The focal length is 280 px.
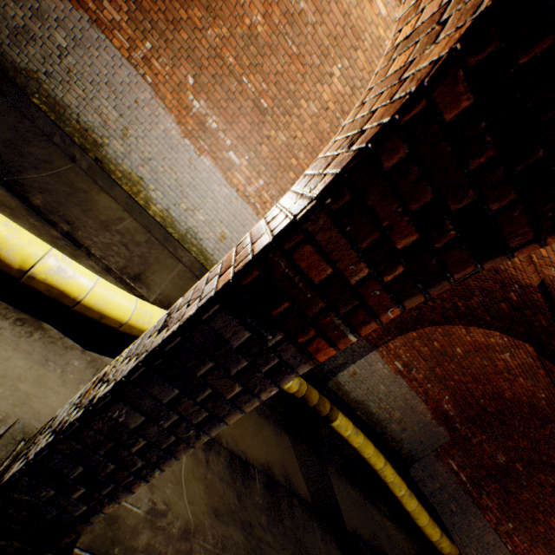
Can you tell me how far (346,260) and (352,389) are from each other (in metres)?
7.73

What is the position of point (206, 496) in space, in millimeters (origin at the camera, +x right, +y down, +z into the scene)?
(-720, 2230, 2826)

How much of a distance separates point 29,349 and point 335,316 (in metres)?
2.92

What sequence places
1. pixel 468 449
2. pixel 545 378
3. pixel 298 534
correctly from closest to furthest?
pixel 298 534
pixel 545 378
pixel 468 449

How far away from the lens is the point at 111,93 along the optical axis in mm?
4793

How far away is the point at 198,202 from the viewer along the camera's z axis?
5.57 metres

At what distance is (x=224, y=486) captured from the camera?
10.4ft

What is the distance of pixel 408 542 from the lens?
6.66m

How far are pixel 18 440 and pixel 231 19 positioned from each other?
221 inches

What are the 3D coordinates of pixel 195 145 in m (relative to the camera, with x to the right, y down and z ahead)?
(-1.54, -2.48, 5.20)

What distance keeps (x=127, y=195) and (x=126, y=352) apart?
4832 millimetres

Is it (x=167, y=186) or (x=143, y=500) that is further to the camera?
(x=167, y=186)

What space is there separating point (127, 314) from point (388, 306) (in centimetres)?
298

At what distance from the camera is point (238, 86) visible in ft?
15.7

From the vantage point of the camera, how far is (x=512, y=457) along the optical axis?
7863 mm

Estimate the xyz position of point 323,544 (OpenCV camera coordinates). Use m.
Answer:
(0.65, 3.75, 3.90)

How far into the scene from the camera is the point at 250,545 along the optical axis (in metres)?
2.64

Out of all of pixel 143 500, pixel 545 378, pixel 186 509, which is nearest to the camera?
pixel 143 500

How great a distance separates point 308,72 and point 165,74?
2465 millimetres

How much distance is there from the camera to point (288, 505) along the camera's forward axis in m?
3.90

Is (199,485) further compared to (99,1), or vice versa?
(99,1)

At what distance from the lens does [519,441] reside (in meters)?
7.77

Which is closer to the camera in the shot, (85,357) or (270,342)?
(270,342)
